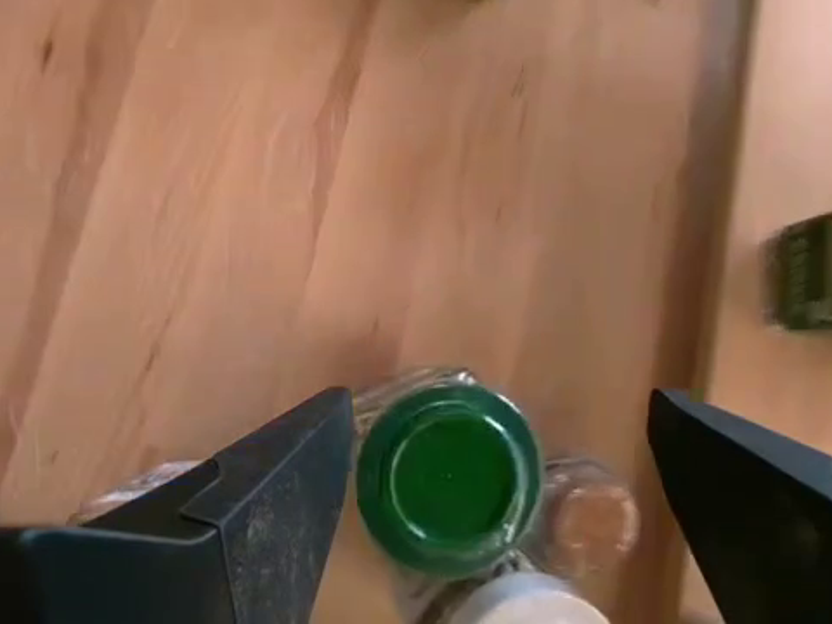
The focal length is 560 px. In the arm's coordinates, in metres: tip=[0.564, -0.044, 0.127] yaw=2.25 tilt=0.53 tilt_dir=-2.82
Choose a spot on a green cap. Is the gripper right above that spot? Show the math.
Green cap: pixel (449, 453)
Where the gripper would land: (476, 404)
Error right in the picture ≈ -0.006 m
Error up in the picture ≈ -0.011 m
Picture right, in the arm's axes = (cos(yaw), sin(yaw)) = (cos(2.25), sin(2.25)) = (-0.628, 0.778)
Picture up, in the arm's axes = (-sin(yaw), cos(yaw)) = (-0.778, -0.628)
Move = error right × picture right + error up × picture up = -0.006 × (-0.628, 0.778) + (-0.011) × (-0.778, -0.628) = (0.012, 0.002) m
New position = tip + move = (0.564, -0.044) + (0.012, 0.002) = (0.576, -0.042) m
Length of the move = √(0.012² + 0.002²) = 0.012 m
Lined up (within 0.02 m)? 0.012 < 0.02, so yes
